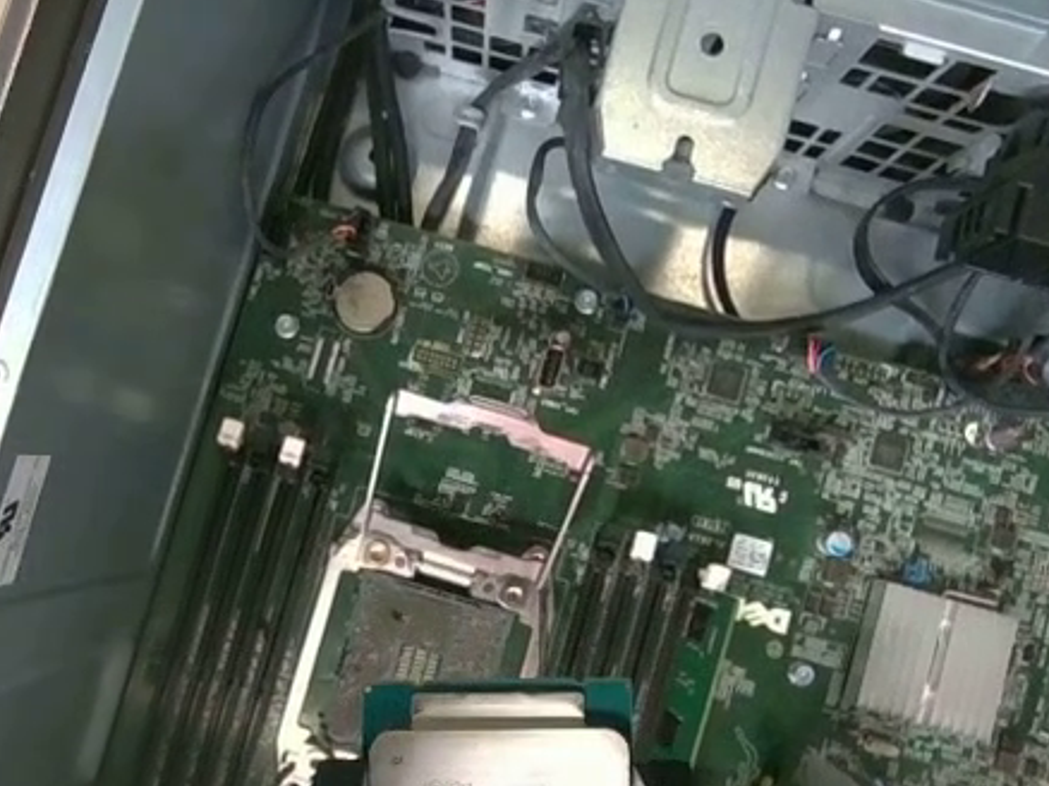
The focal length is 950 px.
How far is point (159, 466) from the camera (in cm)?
29.1
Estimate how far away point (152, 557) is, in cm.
30.9
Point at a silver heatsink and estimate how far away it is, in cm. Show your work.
Position in the image: (935, 655)
Endpoints: (862, 642), (1006, 681)
Size in the image = sqrt((1006 - 862)**2 + (681 - 642)**2) = 149 px
True size ~ 4.7 cm
Distance from the camera = focal length * true size / size in the image = 950 * 4.7 / 149 = 30.0 cm
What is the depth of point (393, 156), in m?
0.331
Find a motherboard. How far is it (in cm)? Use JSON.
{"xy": [849, 602], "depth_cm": 31.0}
